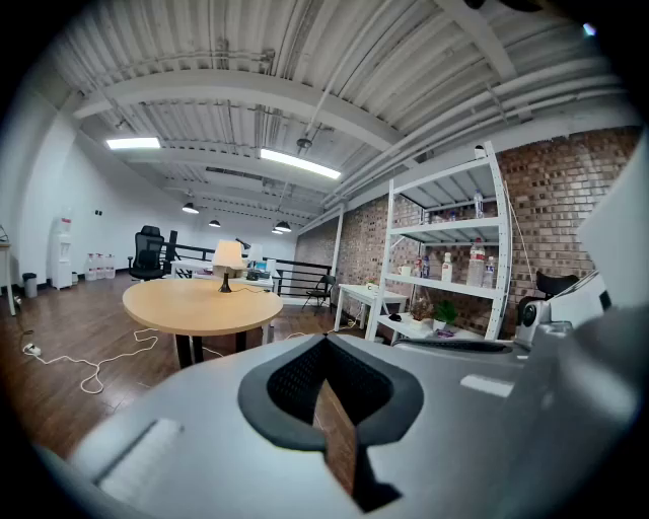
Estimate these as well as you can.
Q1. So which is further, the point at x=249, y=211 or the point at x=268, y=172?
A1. The point at x=249, y=211

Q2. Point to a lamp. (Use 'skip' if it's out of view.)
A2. x=228, y=261

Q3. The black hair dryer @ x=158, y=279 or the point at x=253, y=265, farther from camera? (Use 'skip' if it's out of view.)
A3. skip

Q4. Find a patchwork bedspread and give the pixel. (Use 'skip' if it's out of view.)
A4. skip

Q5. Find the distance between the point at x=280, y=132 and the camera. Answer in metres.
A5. About 1.96 m

